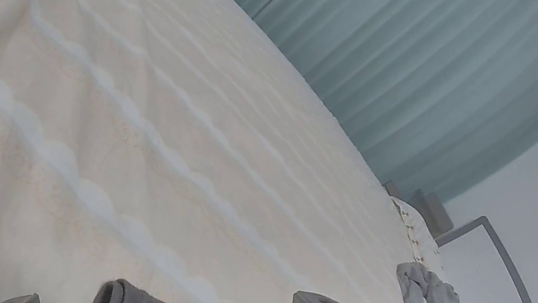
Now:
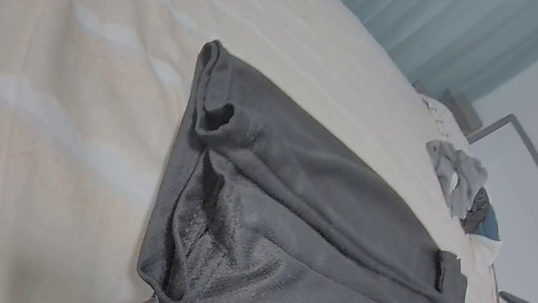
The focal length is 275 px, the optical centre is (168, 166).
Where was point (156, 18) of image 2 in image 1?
[39, 213]
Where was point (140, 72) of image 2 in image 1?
out of view
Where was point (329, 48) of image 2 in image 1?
[307, 183]
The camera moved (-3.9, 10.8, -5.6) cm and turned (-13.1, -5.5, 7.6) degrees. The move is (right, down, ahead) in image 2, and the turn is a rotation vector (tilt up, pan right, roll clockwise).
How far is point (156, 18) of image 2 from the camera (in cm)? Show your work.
In image 1: (39, 213)
Lens distortion: too large to triangulate
Depth ≈ 18.5 cm
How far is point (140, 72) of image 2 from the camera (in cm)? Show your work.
In image 1: out of view, so can't triangulate
Depth ≈ 15.2 cm
